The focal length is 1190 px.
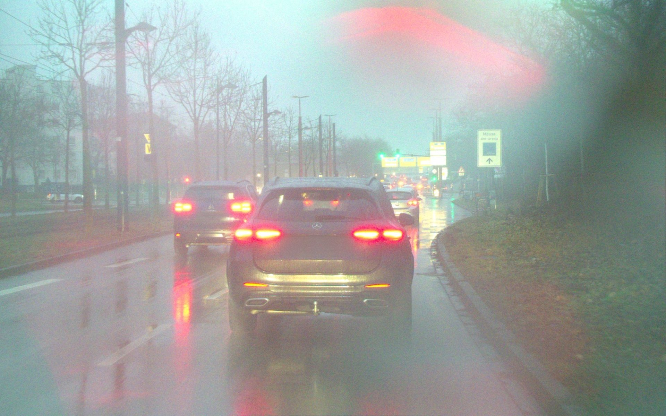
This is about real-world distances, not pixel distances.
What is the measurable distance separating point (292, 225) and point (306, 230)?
0.14 m

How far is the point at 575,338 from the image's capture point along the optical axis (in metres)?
10.9

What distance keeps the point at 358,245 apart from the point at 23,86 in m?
52.9

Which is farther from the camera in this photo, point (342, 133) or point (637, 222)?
point (637, 222)

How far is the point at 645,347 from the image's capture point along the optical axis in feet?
33.1

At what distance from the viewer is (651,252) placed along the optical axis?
1915 cm

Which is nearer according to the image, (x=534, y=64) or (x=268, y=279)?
(x=268, y=279)

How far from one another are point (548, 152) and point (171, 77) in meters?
20.1

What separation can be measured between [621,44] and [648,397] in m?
14.6

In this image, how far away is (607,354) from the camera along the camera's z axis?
9846 mm

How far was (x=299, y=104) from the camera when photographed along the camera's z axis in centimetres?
1094

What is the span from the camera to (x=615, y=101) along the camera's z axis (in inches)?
1164

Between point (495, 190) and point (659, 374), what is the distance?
4570cm

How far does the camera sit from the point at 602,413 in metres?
7.30

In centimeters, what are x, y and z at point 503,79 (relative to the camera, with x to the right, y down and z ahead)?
(783, -557, 5380)

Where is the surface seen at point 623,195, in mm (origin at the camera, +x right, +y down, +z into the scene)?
(7052, -205, 28636)

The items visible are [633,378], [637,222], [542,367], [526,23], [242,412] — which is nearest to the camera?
[633,378]

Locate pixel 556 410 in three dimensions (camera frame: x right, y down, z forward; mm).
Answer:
(1483, 1354, 7808)

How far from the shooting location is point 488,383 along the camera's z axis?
10.8m

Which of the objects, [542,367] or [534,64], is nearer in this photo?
[542,367]

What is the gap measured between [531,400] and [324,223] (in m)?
3.10

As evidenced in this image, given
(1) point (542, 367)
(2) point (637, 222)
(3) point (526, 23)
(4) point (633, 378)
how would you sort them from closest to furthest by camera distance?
(4) point (633, 378) < (1) point (542, 367) < (2) point (637, 222) < (3) point (526, 23)

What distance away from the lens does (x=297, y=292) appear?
11016mm
